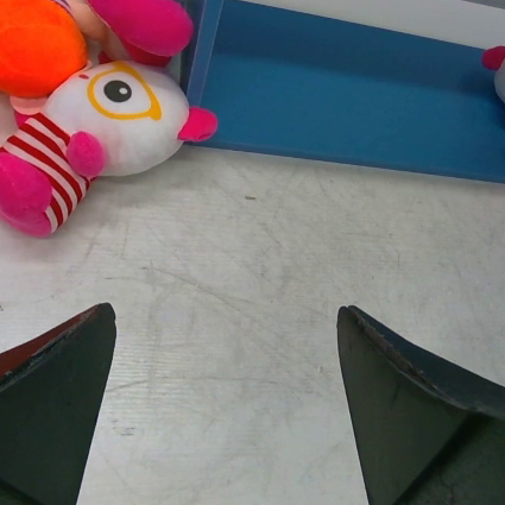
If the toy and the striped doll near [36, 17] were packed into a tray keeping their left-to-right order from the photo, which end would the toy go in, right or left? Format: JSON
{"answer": "right"}
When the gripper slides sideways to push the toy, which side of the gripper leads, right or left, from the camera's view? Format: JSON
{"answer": "left"}
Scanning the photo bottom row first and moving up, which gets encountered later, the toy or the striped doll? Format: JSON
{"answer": "the striped doll"}
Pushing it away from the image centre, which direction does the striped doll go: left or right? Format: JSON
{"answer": "left"}
